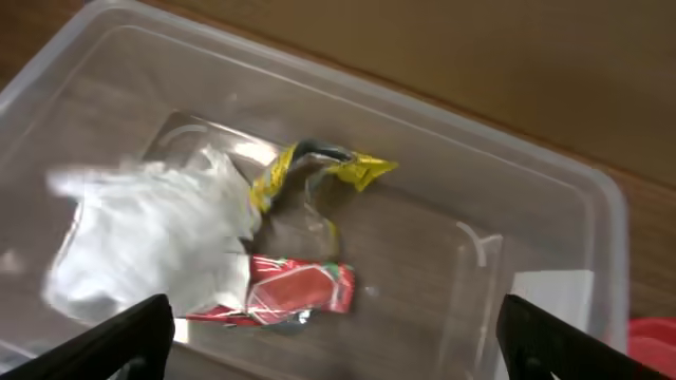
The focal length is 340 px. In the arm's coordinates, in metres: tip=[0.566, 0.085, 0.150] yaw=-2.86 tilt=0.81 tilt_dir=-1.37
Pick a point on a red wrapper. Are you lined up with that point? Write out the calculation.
Red wrapper: pixel (297, 293)
Going straight down, the gripper lands at: (318, 315)
Error right in the image ≈ -0.014 m
Error up in the image ≈ 0.012 m
Image right, in the arm's axes = (cos(yaw), sin(yaw)) = (cos(-2.86), sin(-2.86)) = (-0.961, -0.278)
Image up, in the arm's axes = (-sin(yaw), cos(yaw)) = (0.278, -0.961)
Move = error right · image right + error up · image up = -0.014 · (-0.961, -0.278) + 0.012 · (0.278, -0.961) = (0.017, -0.008) m
Goal = tip + move = (0.566, 0.085) + (0.017, -0.008) = (0.583, 0.077) m
Distance to move = √(0.017² + (-0.008)²) = 0.019 m
Lined up (within 0.02 m)? 0.019 < 0.02, so yes
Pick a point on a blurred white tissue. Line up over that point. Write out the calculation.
Blurred white tissue: pixel (149, 248)
Going straight down, the gripper lands at: (318, 315)
Error right in the image ≈ -0.099 m
Error up in the image ≈ 0.034 m
Image right, in the arm's axes = (cos(yaw), sin(yaw)) = (cos(-2.86), sin(-2.86)) = (-0.961, -0.278)
Image up, in the arm's axes = (-sin(yaw), cos(yaw)) = (0.278, -0.961)
Move = error right · image right + error up · image up = -0.099 · (-0.961, -0.278) + 0.034 · (0.278, -0.961) = (0.105, -0.005) m
Goal = tip + move = (0.566, 0.085) + (0.105, -0.005) = (0.671, 0.080) m
Distance to move = √(0.105² + (-0.005)²) = 0.105 m
Already lined up (within 0.02 m)? 0.105 ≥ 0.02, so no
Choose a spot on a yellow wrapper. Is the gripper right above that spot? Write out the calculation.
Yellow wrapper: pixel (361, 170)
Going straight down, the gripper lands at: (318, 315)
Error right in the image ≈ 0.027 m
Error up in the image ≈ 0.096 m
Image right, in the arm's axes = (cos(yaw), sin(yaw)) = (cos(-2.86), sin(-2.86)) = (-0.961, -0.278)
Image up, in the arm's axes = (-sin(yaw), cos(yaw)) = (0.278, -0.961)
Move = error right · image right + error up · image up = 0.027 · (-0.961, -0.278) + 0.096 · (0.278, -0.961) = (0.001, -0.100) m
Goal = tip + move = (0.566, 0.085) + (0.001, -0.100) = (0.567, -0.015) m
Distance to move = √(0.001² + (-0.100)²) = 0.100 m
Lined up (within 0.02 m)? 0.100 ≥ 0.02, so no
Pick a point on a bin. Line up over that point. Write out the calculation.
Bin: pixel (549, 212)
Going straight down, the gripper lands at: (318, 315)
Error right in the image ≈ 0.141 m
Error up in the image ≈ 0.060 m
Image right, in the arm's axes = (cos(yaw), sin(yaw)) = (cos(-2.86), sin(-2.86)) = (-0.961, -0.278)
Image up, in the arm's axes = (-sin(yaw), cos(yaw)) = (0.278, -0.961)
Move = error right · image right + error up · image up = 0.141 · (-0.961, -0.278) + 0.060 · (0.278, -0.961) = (-0.119, -0.097) m
Goal = tip + move = (0.566, 0.085) + (-0.119, -0.097) = (0.447, -0.012) m
Distance to move = √((-0.119)² + (-0.097)²) = 0.154 m
Already lined up (within 0.02 m)? 0.154 ≥ 0.02, so no
